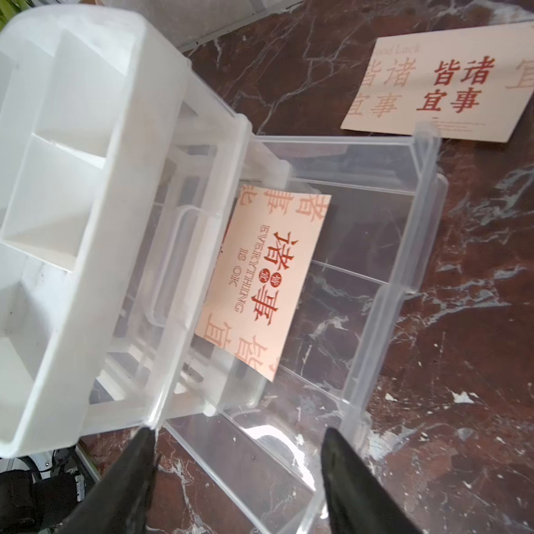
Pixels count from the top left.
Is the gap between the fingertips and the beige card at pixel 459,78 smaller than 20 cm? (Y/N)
N
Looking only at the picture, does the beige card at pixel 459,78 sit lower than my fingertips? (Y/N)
N
